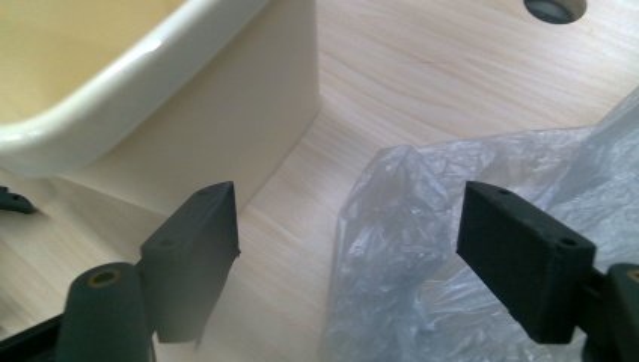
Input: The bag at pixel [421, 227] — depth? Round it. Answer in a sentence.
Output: Looking through the camera, the bag at pixel [421, 227] is about 9 in away.
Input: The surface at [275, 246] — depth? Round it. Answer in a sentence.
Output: Looking through the camera, the surface at [275, 246] is about 9 in away.
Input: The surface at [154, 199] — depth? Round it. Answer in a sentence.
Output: Looking through the camera, the surface at [154, 199] is about 6 in away.
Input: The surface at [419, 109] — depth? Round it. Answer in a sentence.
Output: Looking through the camera, the surface at [419, 109] is about 10 in away.
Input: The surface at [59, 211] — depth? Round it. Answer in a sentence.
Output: Looking through the camera, the surface at [59, 211] is about 10 in away.
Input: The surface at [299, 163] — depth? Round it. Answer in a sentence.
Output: Looking through the camera, the surface at [299, 163] is about 10 in away.
